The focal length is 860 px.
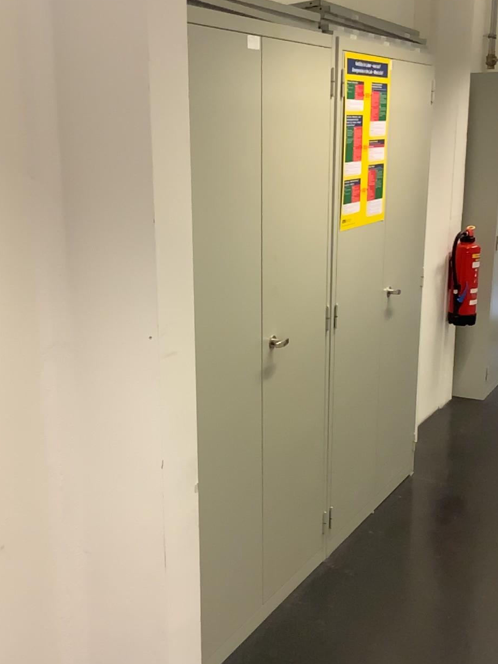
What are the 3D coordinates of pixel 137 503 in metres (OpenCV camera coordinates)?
(-0.27, 0.42, 2.09)

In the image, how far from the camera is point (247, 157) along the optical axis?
97.4 inches

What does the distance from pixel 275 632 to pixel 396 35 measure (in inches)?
93.1

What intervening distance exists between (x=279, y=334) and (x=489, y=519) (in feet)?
4.70

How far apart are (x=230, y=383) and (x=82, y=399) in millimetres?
550

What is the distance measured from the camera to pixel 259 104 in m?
2.51

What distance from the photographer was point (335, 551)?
3324 mm

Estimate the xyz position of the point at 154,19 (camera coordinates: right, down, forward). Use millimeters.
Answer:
(-199, -657, 1822)

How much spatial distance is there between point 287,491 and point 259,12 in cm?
155

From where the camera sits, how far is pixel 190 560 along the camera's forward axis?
2185mm

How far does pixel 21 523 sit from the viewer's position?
6.81ft

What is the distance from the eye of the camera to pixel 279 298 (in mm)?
2774

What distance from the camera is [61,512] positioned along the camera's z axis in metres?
2.20

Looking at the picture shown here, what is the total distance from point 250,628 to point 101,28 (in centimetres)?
190

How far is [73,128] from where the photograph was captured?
197 cm

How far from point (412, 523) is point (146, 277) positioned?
2088 mm

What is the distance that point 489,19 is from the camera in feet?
16.0

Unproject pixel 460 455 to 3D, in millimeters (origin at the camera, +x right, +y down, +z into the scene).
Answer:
(1070, 624, 4313)
